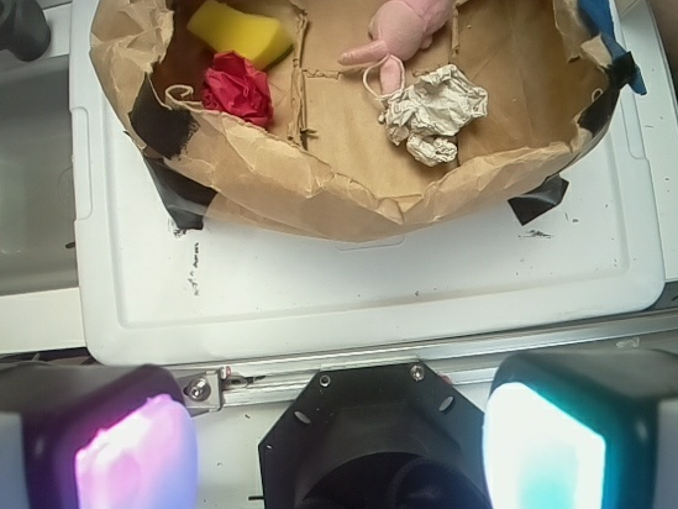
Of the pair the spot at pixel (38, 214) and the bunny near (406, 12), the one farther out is the spot at pixel (38, 214).
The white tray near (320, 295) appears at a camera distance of 28.1 cm.
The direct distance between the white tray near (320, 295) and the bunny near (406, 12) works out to 19.2 cm.
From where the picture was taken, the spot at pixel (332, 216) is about 17.0 cm away.
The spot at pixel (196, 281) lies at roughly 28.2 cm from the camera.
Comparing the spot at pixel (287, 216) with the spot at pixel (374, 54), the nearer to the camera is the spot at pixel (287, 216).
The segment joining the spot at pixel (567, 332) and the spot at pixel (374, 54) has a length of 22.9 cm.
